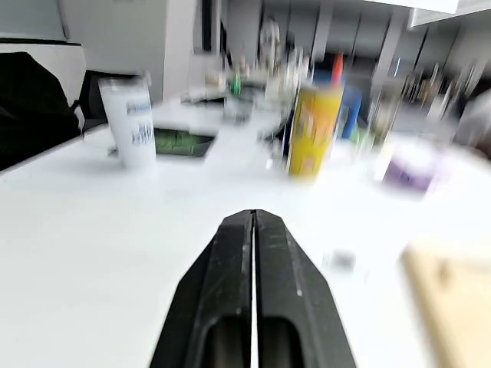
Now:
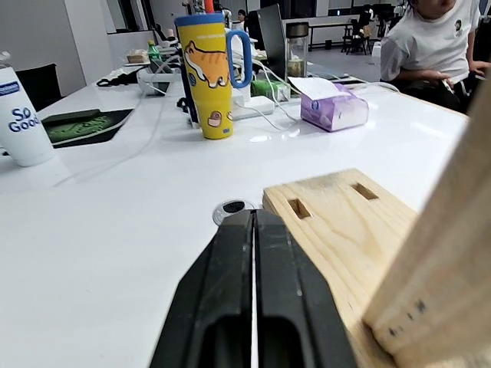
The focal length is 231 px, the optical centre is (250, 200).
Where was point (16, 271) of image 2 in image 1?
[144, 287]
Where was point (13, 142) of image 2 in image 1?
[130, 152]
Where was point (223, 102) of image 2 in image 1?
[321, 150]
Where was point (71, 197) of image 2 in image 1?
[181, 216]
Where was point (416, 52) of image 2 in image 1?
out of view
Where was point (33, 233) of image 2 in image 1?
[153, 248]
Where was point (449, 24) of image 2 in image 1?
out of view
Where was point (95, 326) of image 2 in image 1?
out of view
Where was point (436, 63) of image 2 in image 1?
out of view
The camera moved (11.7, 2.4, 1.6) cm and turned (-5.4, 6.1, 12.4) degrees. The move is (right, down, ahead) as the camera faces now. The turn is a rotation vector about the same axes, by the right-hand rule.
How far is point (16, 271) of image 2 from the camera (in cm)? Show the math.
Match in image 1: (144, 287)
Lens distortion: small
Without the rotation = (144, 287) rotated by (5.4, -6.1, -12.4) degrees = (137, 290)
Parallax in x = 137 - 16 = 121 px
Pixels from centre = 137 - 250 = -113 px
Depth = (focal length * move right - pixels from centre * move ahead) / parallax = (231 * 11.7 - (-113) * 1.6) / 121 = (2702.7 - (-180.8)) / 121 = 2883.5 / 121 = 23.8 cm
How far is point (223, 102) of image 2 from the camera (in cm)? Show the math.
Match in image 1: (321, 150)
Lens distortion: small
Without the rotation = (321, 150) rotated by (5.4, -6.1, -12.4) degrees = (282, 117)
Parallax in x = 282 - 223 = 59 px
Pixels from centre = 282 - 250 = 32 px
Depth = (focal length * move right - pixels from centre * move ahead) / parallax = (231 * 11.7 - 32 * 1.6) / 59 = (2702.7 - 51.2) / 59 = 2651.5 / 59 = 44.9 cm
